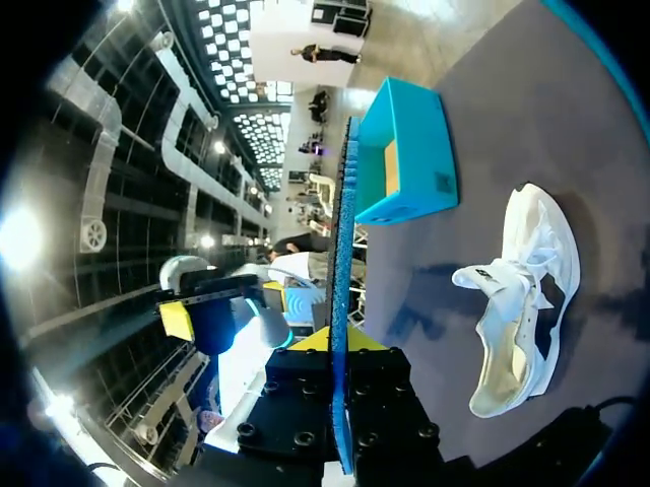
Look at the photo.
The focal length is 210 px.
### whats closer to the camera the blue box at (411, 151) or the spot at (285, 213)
blue box at (411, 151)

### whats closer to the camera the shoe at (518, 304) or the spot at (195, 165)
shoe at (518, 304)

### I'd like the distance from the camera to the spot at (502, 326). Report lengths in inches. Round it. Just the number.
7

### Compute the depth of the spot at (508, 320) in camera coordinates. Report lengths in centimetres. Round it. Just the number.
13

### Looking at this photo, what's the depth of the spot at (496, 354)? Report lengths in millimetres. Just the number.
182

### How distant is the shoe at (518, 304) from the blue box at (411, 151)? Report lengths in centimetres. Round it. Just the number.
32

